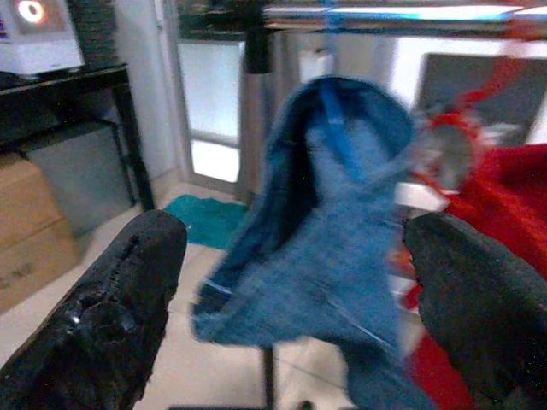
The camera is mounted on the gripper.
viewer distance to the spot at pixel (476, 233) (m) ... 0.082
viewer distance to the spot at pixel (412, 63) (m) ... 0.760
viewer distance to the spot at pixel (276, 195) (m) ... 0.340
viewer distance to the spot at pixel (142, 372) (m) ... 0.073
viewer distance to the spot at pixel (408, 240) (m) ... 0.106
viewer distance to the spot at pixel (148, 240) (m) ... 0.082
